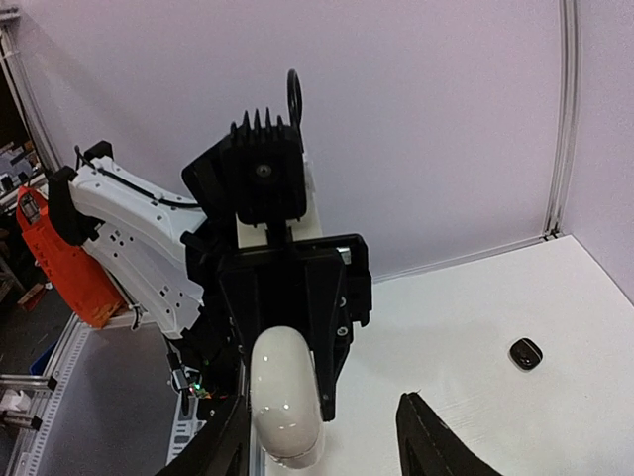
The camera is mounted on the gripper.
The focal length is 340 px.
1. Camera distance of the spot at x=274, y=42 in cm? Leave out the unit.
46.0
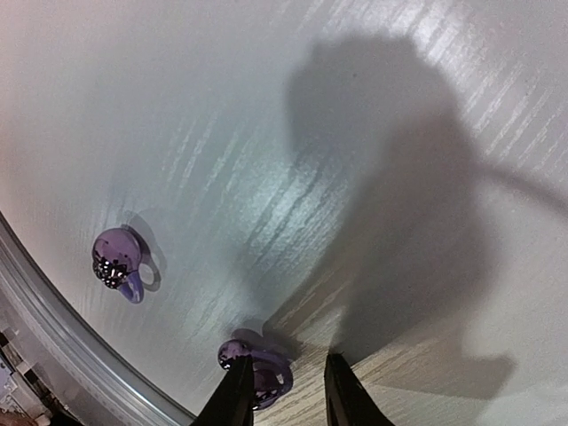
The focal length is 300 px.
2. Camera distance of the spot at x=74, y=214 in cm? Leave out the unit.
11.3
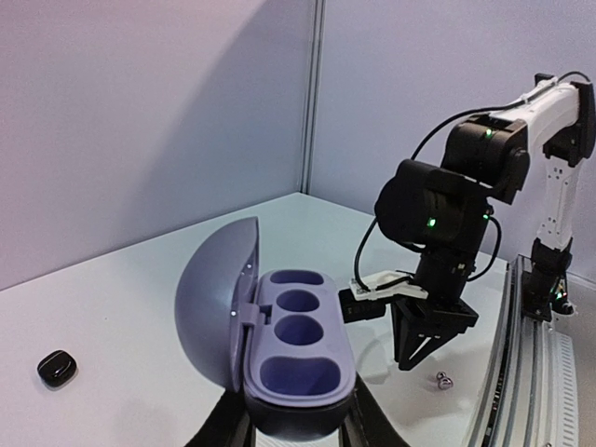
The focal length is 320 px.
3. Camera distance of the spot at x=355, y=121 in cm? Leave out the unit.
94.2
